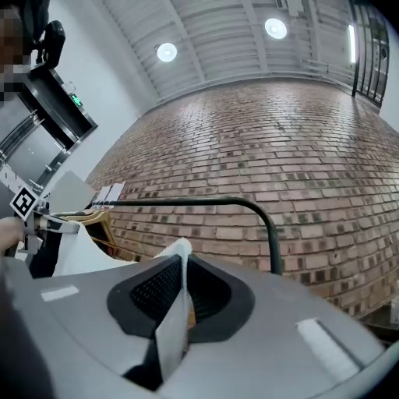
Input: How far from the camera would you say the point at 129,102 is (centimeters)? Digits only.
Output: 244.4
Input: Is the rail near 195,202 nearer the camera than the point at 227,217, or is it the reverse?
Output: rail near 195,202
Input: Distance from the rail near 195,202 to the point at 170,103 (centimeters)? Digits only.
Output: 336.1
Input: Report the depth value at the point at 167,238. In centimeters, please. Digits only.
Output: 57.6
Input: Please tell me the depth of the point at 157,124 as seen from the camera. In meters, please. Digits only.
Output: 1.711
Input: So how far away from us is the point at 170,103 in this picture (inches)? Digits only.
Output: 98.6
